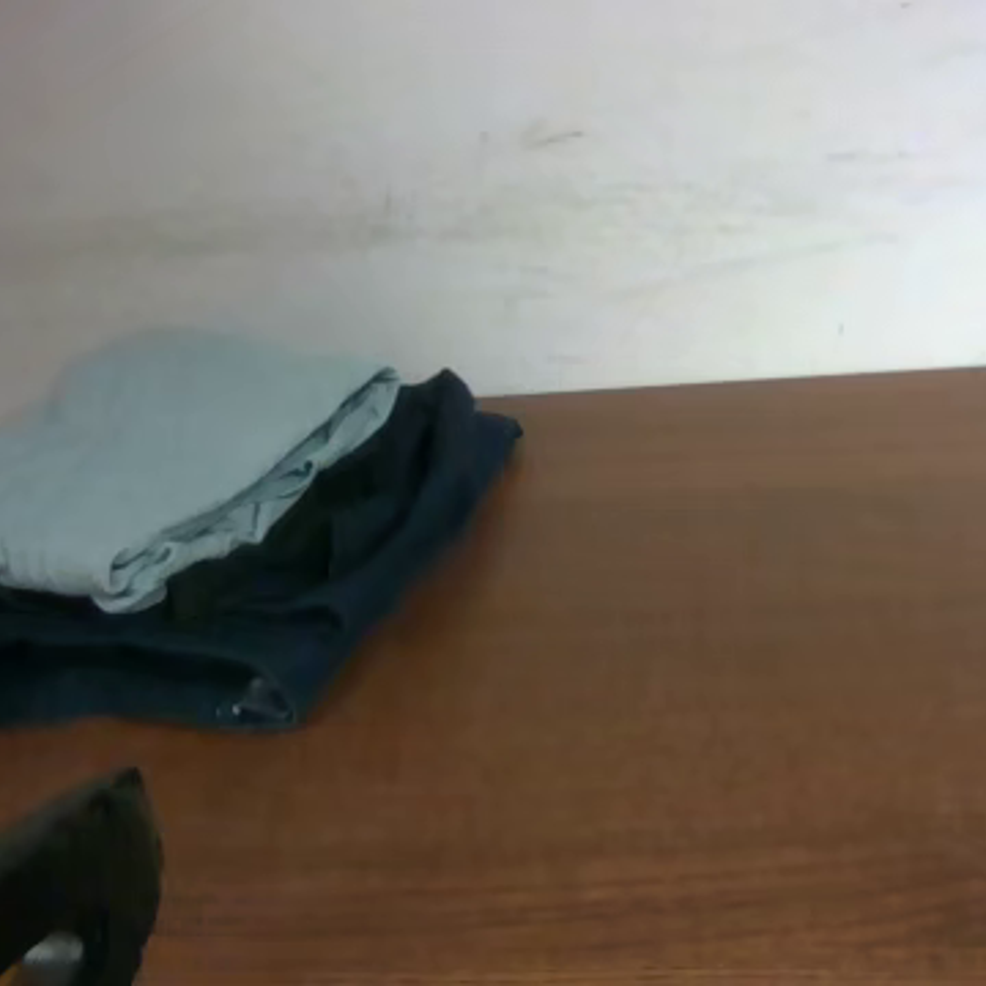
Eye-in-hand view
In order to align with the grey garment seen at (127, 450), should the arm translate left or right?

Left

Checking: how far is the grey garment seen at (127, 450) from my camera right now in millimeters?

Around 433 mm

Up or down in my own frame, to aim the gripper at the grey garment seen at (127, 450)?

Down

